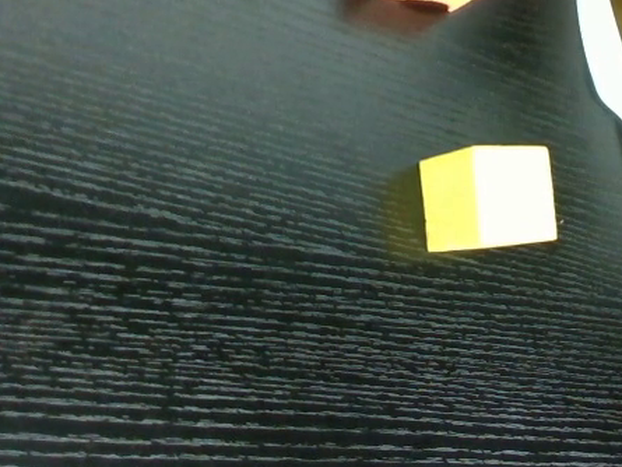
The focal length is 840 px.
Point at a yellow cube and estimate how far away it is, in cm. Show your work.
Pixel: (488, 196)
Endpoints: (424, 202), (552, 189)
Size in pixels = √((552 - 424)² + (202 - 189)²) = 129 px
Physical size ≈ 5.1 cm
Distance = focal length · physical size / size in pixels = 840 · 5.1 / 129 = 33.2 cm
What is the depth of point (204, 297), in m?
0.29
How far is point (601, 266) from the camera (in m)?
0.39
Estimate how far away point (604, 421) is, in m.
0.37
